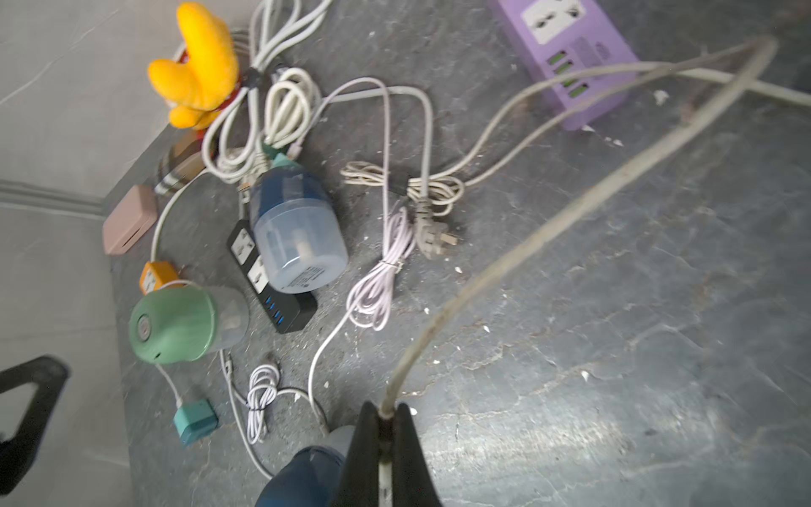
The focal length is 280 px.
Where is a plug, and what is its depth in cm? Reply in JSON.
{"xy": [432, 231], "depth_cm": 26.2}
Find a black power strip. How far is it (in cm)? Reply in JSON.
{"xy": [291, 309], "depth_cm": 33.4}
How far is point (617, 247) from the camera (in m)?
0.223
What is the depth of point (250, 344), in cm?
40.8
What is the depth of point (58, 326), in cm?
58.6
